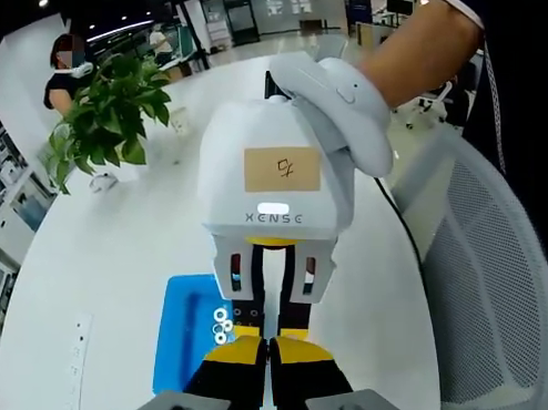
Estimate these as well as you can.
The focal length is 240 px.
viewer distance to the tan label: 7.8 cm
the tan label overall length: 2.6 cm
